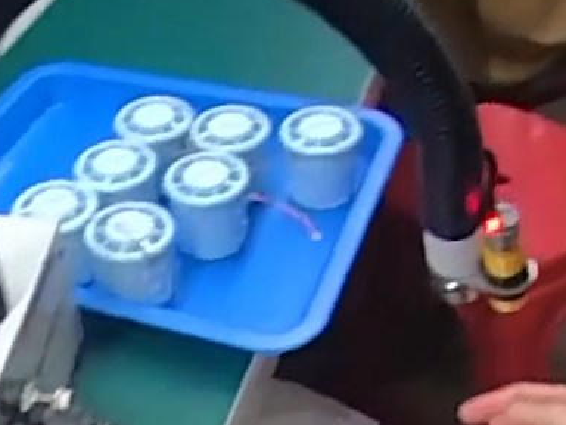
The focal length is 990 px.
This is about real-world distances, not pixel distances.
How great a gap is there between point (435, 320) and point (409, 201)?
231 millimetres

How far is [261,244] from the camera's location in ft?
2.31

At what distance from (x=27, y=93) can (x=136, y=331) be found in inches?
12.05

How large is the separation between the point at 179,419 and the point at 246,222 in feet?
0.49

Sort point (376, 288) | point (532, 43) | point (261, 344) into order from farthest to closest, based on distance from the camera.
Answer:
point (532, 43)
point (376, 288)
point (261, 344)

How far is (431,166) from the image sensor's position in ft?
1.47

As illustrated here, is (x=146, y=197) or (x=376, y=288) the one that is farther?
(x=376, y=288)

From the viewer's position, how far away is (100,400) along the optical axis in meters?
0.62

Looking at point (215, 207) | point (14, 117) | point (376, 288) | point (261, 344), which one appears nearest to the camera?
point (261, 344)

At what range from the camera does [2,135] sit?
839 millimetres

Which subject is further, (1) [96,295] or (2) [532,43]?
(2) [532,43]

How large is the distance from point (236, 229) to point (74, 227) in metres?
0.12

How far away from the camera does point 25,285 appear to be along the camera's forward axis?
20.85 inches

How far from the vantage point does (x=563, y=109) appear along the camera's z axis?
1.91 m

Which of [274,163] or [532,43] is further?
[532,43]

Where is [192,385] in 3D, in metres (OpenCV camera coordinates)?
(-0.056, 0.107, 0.612)

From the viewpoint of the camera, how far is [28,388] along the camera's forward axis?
1.606 ft

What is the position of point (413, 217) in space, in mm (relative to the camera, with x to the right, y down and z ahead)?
(166, 7, 1277)

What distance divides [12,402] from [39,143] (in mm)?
403

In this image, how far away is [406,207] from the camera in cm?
126.8

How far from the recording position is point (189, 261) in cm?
69.1

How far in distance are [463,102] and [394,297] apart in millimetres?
930

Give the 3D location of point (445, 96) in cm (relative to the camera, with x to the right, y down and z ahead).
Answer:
(6.9, -5.0, 42.8)
